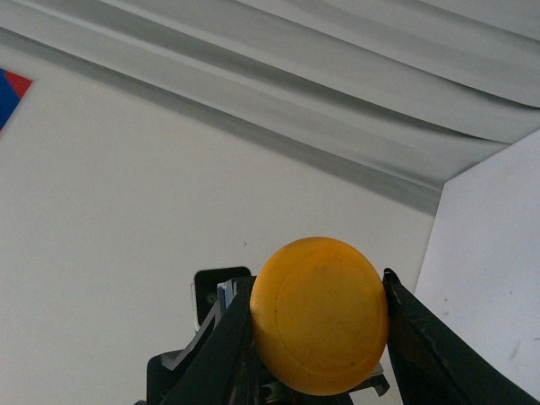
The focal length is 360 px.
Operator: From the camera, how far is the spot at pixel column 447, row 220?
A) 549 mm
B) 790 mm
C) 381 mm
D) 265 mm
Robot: B)
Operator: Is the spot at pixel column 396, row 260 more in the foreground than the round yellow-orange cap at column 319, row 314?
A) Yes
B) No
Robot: B)
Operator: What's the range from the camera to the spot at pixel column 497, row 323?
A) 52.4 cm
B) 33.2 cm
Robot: A)
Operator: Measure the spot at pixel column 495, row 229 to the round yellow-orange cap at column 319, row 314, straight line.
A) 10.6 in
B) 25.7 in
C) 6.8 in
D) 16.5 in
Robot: B)
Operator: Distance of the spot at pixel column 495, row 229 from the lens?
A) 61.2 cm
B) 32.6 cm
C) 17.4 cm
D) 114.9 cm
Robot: A)
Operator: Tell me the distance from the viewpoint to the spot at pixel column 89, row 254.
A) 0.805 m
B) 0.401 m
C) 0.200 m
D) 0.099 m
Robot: A)
